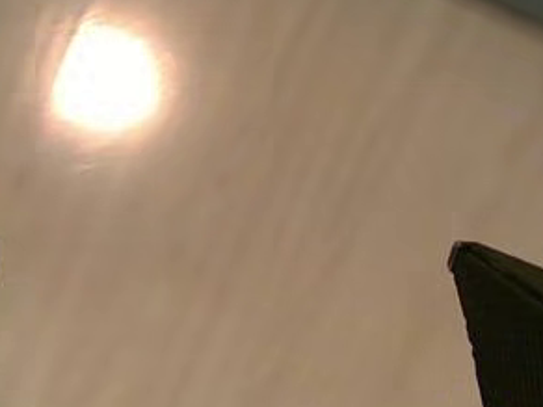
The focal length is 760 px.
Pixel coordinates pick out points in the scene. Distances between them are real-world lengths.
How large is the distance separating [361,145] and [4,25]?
13.15 inches

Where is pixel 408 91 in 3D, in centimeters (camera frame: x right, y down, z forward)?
(12.2, -10.3, 71.0)

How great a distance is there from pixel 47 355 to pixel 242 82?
0.994 ft

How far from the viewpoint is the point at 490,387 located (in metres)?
0.106

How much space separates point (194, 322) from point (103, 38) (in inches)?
10.84

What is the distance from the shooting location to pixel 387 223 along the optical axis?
0.734 meters

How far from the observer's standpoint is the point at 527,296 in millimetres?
99

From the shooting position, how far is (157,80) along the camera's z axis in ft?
2.076

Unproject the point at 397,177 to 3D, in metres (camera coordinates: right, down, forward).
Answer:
(0.114, -0.025, 0.726)

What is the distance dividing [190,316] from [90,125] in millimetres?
204

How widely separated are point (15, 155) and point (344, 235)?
0.311 meters

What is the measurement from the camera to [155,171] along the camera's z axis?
0.652 m

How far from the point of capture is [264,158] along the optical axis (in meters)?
0.681

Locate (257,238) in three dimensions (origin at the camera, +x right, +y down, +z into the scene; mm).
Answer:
(-15, 32, 699)

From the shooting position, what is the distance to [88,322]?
67.1cm

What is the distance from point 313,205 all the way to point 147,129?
17.0cm

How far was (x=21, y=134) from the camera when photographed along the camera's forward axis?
607mm

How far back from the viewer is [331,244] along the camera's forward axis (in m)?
0.721
